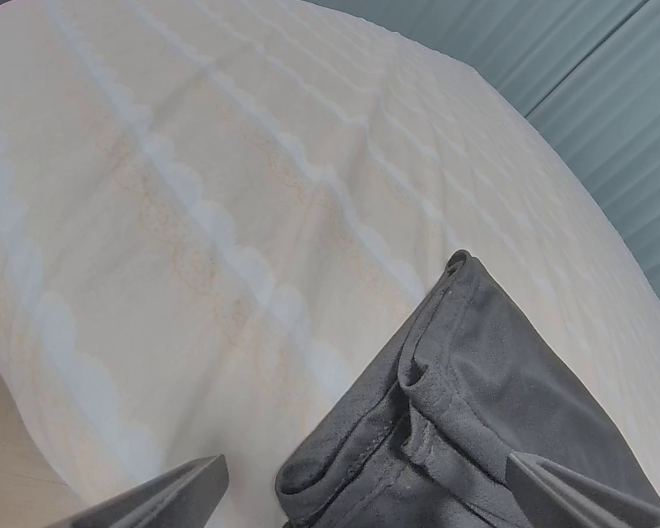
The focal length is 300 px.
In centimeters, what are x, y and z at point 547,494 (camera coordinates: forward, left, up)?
(5.2, -5.6, -5.8)

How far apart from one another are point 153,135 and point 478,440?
214 mm

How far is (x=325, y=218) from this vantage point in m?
0.168

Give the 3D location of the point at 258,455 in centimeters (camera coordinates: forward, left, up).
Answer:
(8.9, 2.5, -6.3)

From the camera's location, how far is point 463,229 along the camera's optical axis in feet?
0.764

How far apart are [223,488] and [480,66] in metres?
1.760

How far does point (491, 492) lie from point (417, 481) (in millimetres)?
36

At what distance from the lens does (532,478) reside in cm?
6.0

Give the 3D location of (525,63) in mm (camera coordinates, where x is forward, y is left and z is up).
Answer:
(1135, -866, 972)

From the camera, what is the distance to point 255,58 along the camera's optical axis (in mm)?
247

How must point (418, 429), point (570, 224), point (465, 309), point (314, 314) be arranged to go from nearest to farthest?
point (418, 429), point (314, 314), point (465, 309), point (570, 224)

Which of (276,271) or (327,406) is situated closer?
(327,406)

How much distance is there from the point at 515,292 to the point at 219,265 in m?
0.217

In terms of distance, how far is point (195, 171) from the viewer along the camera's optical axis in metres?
0.147

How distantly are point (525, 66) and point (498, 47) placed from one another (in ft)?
0.510

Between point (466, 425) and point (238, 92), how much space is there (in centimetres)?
24.4

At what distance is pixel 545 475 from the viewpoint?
2.29 inches

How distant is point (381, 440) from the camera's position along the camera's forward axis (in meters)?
0.103

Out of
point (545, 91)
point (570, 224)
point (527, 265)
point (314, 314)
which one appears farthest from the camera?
point (545, 91)

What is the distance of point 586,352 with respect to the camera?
229 millimetres

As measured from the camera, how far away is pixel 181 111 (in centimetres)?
16.7

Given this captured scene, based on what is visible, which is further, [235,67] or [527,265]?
[527,265]

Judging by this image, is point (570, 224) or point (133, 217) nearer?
point (133, 217)
